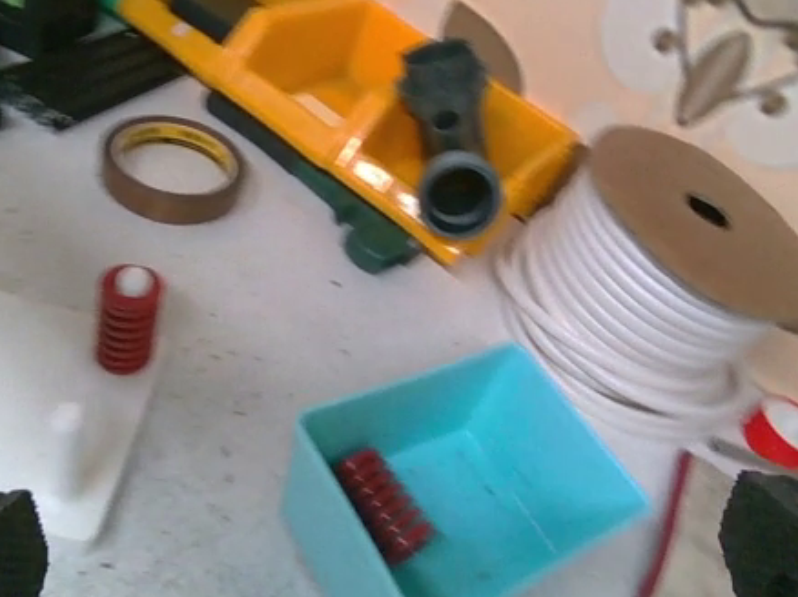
To bring the tool in line with the blue bin near (332, 521), nudge it left.
The gap between the jaw tips and the short red spring near (383, 499) is about 25.0 cm.
In the pointing direction, the distance still to close between the jaws and the blue bin near (332, 521) is 14.4 cm.
